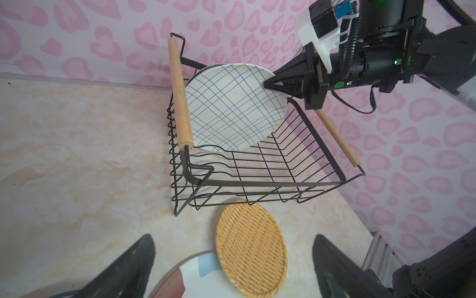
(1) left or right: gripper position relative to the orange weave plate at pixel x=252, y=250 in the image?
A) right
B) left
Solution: B)
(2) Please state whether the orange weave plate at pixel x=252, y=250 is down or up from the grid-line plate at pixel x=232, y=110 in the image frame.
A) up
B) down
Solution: B)
